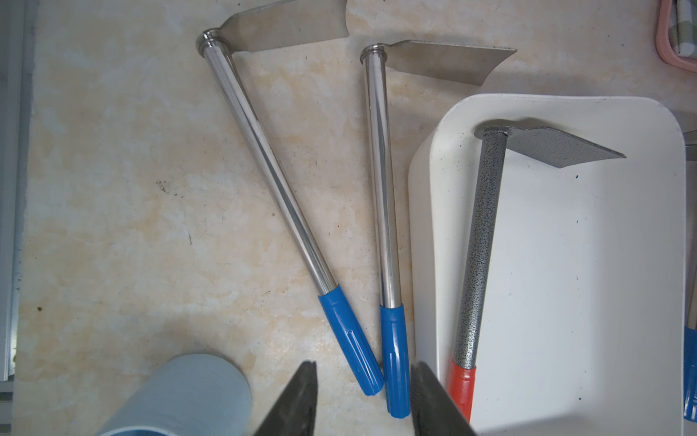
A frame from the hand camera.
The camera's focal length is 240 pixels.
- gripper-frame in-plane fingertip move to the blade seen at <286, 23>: 60 mm left, 140 mm up.
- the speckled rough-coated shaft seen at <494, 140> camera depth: 221 mm.
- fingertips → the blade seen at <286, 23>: 259 mm.
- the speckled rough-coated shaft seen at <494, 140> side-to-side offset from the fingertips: 128 mm right.
